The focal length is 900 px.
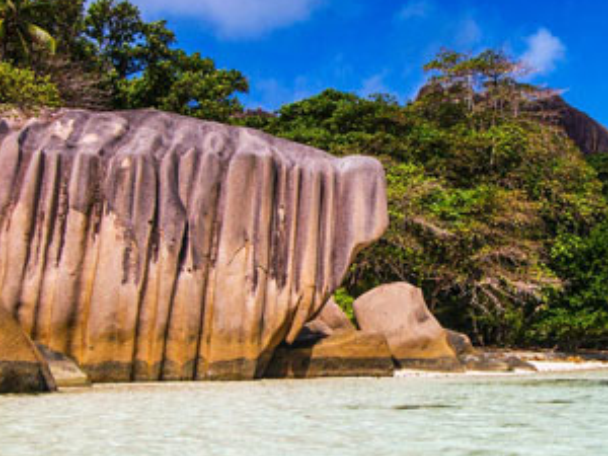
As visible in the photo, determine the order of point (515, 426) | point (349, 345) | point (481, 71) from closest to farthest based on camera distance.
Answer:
point (515, 426), point (349, 345), point (481, 71)

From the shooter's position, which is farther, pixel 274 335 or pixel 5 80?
pixel 5 80

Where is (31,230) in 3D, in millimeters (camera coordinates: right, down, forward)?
(-3177, 30, 10974)

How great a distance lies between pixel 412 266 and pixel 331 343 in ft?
21.3

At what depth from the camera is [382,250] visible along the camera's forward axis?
18687 millimetres

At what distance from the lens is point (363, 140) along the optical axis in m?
22.6

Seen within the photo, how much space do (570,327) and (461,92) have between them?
11.1 metres

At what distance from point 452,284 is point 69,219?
400 inches

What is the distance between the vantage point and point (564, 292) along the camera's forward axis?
21707 millimetres

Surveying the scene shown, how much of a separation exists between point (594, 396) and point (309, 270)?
436 cm

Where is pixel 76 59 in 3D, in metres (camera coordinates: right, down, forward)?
(-6.25, -4.67, 25.86)

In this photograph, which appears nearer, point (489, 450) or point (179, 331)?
point (489, 450)

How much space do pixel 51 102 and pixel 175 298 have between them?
6965 millimetres

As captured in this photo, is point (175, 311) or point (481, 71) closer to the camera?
point (175, 311)

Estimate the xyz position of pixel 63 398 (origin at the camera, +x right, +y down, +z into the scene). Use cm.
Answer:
(-208, 149, 810)

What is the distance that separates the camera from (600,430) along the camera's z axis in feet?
18.4

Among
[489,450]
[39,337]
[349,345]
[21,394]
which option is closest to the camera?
[489,450]

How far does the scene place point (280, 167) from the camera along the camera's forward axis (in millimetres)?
12362

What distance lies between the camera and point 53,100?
55.8ft

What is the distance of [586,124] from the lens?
37.0 meters

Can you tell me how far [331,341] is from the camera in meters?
13.0

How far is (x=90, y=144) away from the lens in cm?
1170

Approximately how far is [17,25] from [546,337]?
16.2m
